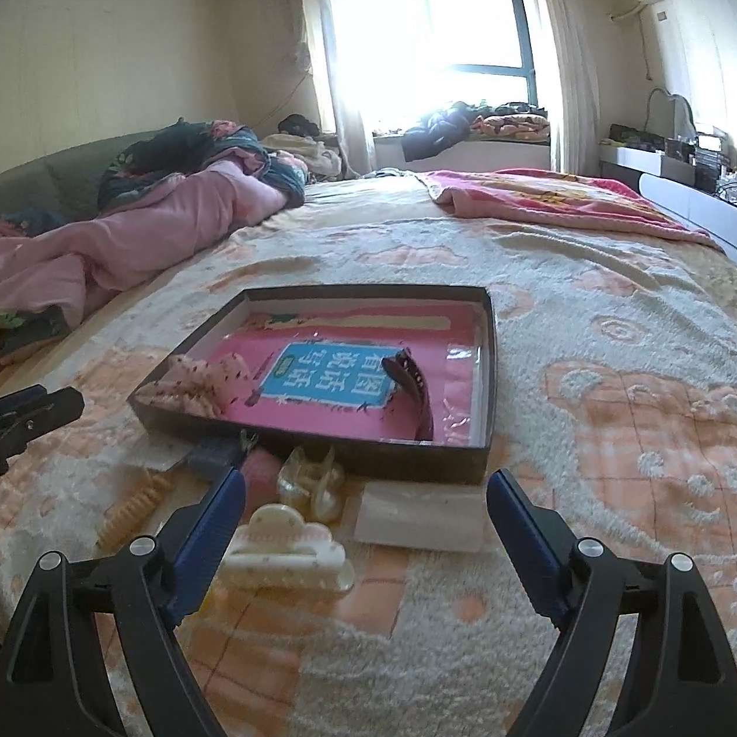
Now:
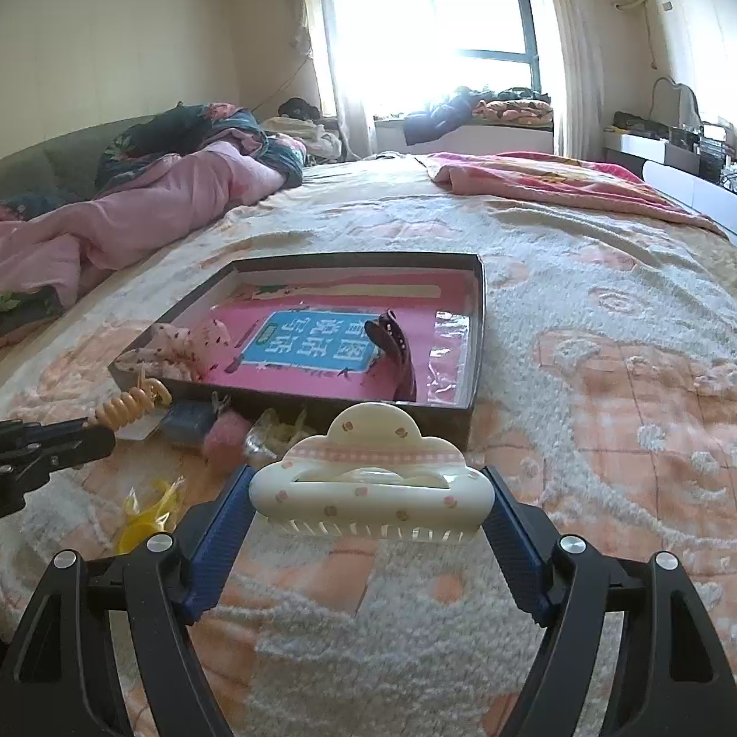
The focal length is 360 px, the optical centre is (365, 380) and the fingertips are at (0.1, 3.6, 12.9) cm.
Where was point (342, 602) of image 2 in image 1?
[377, 626]
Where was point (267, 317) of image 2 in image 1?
[282, 348]
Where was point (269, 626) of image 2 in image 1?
[311, 650]
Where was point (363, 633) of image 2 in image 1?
[398, 652]
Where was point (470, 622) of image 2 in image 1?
[491, 638]
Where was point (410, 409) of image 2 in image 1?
[430, 447]
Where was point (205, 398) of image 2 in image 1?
[231, 435]
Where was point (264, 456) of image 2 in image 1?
[296, 493]
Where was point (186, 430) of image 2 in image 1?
[214, 466]
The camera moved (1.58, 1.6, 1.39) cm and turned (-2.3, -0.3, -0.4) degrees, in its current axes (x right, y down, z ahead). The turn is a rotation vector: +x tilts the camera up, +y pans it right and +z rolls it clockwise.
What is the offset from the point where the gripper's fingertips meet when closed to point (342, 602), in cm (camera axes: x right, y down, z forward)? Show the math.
Match in image 1: (377, 626)
Lens distortion: too large to triangulate
Estimated depth ~ 13.4 cm
Right of the camera ~ -1.0 cm
Down from the camera ~ 9.6 cm
Offset = (right, down, depth) - fingertips = (-1.0, 9.6, 13.4) - (0.1, 3.6, 12.9) = (-1.1, 6.0, 0.5) cm
Is that point where the fingertips would close? no
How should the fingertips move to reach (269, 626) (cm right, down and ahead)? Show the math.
Match in image 1: (311, 650)
Lens distortion: too large to triangulate
Estimated depth ~ 12.6 cm
Right of the camera ~ -4.2 cm
Down from the camera ~ 10.8 cm
Offset = (right, down, depth) - fingertips = (-4.2, 10.8, 12.6) - (0.1, 3.6, 12.9) = (-4.3, 7.2, -0.3) cm
Is that point where the fingertips would close? no
